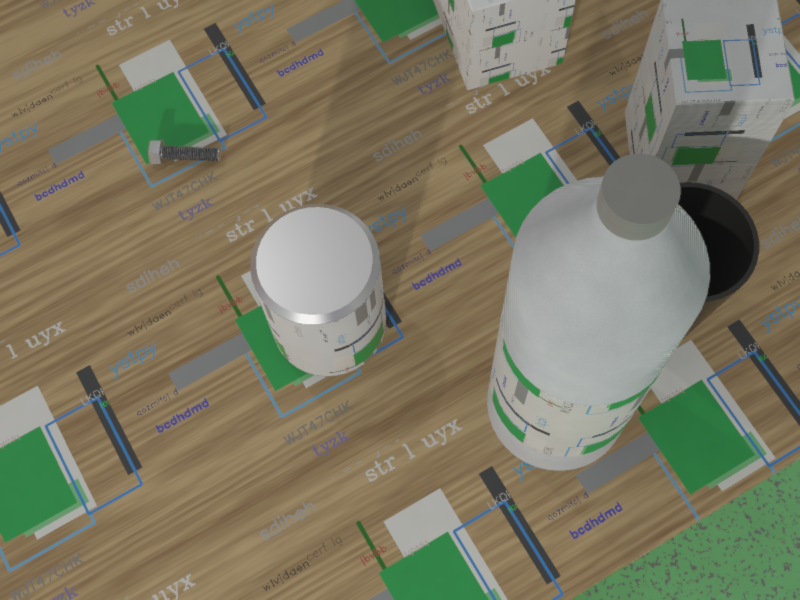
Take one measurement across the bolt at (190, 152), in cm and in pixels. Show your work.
True size: about 4.9 cm
Edge pixels: (148, 152), (220, 152)
Size in the image = 220 - 148 = 72 px
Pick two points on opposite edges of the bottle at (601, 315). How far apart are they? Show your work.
True size: about 8.7 cm
Edge pixels: (512, 258), (668, 359)
Size in the image = sqrt((668 - 512)^2 + (359 - 258)^2) = 186 px
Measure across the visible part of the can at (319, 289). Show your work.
True size: about 7.1 cm
Edge pixels: (264, 312), (380, 266)
Size in the image = sqrt((380 - 264)^2 + (312 - 266)^2) = 125 px
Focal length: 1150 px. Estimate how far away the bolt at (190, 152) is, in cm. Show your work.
Distance = focal length * true size / size in the image = 1150 * 4.9 / 72 = 78.3 cm
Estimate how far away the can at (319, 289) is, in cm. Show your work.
Distance = focal length * true size / size in the image = 1150 * 7.1 / 125 = 65.3 cm
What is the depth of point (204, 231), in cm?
78.1
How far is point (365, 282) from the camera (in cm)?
64.8
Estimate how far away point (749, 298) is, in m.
0.76
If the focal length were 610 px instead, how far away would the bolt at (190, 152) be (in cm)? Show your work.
Distance = focal length * true size / size in the image = 610 * 4.9 / 72 = 41.5 cm
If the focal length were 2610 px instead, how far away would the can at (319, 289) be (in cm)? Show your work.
Distance = focal length * true size / size in the image = 2610 * 7.1 / 125 = 148.2 cm
